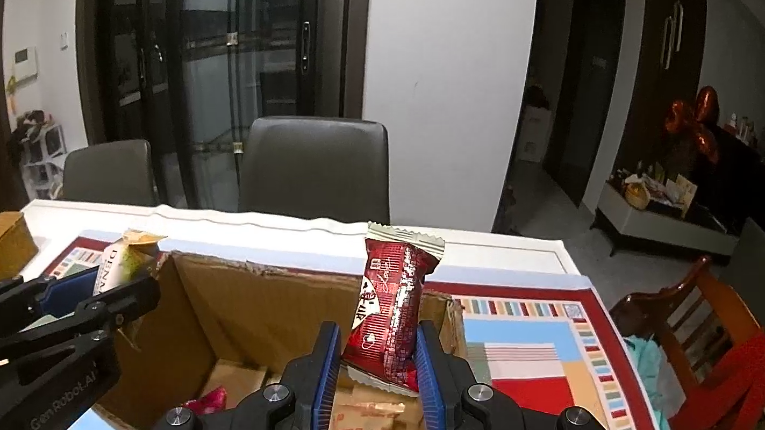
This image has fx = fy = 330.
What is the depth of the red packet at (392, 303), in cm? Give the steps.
True size ≈ 5.6 cm
Edge pixels: (378, 380), (407, 230)
Size in pixels = √((407 − 378)² + (380 − 230)²) = 153 px
Depth = focal length × true size ÷ size in pixels = 330 × 5.6 ÷ 153 = 12.1 cm
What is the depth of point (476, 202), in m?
1.357
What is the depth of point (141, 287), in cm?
13.4
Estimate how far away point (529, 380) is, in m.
0.331
